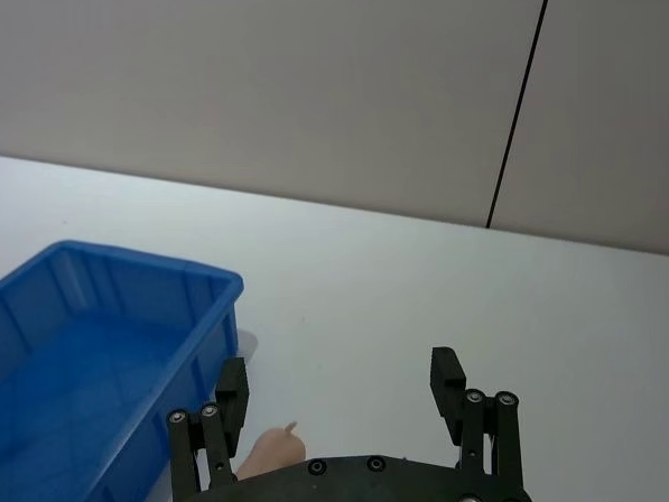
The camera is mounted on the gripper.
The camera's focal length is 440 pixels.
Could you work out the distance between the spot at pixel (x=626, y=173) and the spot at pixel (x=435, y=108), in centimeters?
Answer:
21.5 cm
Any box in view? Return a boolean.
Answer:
True
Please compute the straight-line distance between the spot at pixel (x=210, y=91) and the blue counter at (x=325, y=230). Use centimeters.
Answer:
This image doesn't seem to have a blue counter in it.
